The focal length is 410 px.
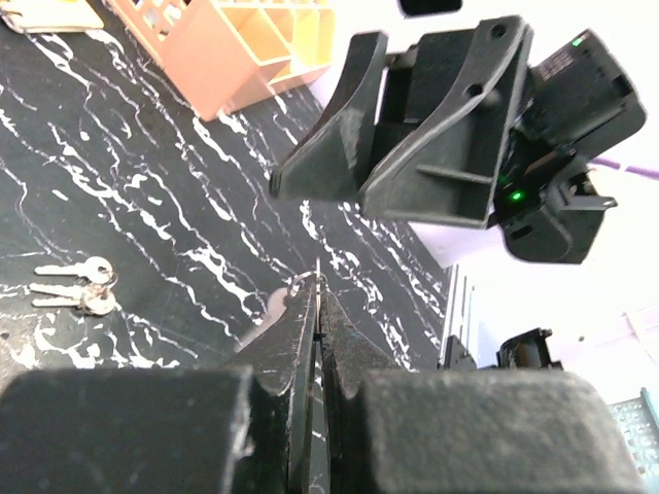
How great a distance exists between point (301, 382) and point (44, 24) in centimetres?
36.9

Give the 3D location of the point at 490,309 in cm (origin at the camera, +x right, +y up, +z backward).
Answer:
(33.4, -11.8, -79.8)

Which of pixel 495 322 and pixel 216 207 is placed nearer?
pixel 216 207

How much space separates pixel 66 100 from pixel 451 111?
0.285m

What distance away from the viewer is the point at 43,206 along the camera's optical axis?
0.841ft

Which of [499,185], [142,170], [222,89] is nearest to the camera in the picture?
[499,185]

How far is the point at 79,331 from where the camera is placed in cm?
23.9

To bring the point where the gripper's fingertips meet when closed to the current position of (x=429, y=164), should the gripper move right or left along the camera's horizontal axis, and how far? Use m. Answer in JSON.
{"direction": "right", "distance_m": 0.051}

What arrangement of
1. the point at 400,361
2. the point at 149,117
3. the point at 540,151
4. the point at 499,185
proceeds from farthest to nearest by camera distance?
1. the point at 400,361
2. the point at 149,117
3. the point at 499,185
4. the point at 540,151

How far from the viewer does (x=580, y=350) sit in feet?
1.424

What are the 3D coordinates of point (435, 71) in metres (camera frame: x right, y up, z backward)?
(0.062, 0.097, -0.219)

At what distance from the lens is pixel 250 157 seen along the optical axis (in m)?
0.444

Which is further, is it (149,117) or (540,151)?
(149,117)

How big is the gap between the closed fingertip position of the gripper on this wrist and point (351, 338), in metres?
0.053

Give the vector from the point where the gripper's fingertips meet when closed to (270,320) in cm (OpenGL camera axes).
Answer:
(-4.4, -4.4, -20.9)

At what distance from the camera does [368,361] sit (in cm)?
8.3

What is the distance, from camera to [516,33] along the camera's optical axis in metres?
0.181

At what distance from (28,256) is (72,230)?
0.033m

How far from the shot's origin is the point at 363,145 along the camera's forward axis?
234 millimetres

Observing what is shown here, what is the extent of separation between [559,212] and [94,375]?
12.20 inches

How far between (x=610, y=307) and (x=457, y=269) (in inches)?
10.62

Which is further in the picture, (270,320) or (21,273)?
(270,320)

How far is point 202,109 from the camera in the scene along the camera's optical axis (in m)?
0.406

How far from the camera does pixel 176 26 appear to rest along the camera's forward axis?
37.3cm

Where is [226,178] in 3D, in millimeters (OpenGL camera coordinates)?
(-95, 70, -399)

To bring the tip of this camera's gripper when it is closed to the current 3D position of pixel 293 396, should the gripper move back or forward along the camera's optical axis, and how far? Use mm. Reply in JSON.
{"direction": "back", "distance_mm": 88}

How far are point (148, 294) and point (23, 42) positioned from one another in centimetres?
21.2
